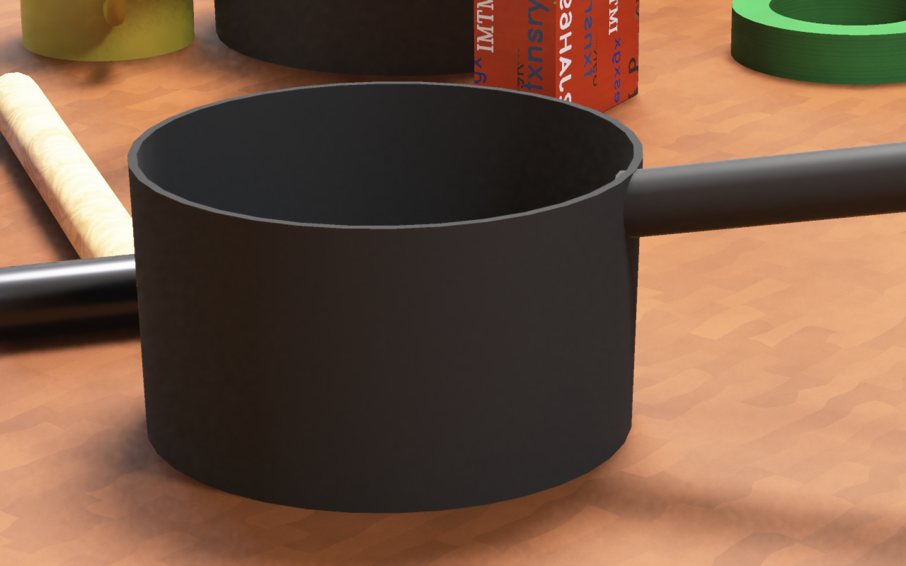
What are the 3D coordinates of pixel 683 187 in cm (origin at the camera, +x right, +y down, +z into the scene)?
(7.3, -3.1, 96.8)

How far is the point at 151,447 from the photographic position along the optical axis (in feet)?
3.318

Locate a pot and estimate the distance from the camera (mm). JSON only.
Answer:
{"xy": [420, 310], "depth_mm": 935}

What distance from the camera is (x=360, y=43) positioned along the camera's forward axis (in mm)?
1451

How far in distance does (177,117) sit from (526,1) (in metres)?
0.329

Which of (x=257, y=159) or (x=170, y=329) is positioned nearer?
(x=170, y=329)

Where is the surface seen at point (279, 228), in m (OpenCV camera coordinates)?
(-0.053, -0.017, 0.931)

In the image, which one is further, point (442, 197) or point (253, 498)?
point (442, 197)

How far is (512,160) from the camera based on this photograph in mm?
1078

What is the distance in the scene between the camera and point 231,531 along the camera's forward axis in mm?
945

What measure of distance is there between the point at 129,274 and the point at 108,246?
3.2cm

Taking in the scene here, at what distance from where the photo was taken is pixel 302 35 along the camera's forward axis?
57.54 inches

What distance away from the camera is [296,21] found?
146.1 cm

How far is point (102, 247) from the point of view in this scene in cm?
114.0

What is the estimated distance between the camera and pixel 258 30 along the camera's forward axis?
4.852ft

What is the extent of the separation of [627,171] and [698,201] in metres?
0.027

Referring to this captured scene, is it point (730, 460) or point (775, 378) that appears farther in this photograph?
point (775, 378)

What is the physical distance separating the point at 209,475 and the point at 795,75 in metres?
0.547
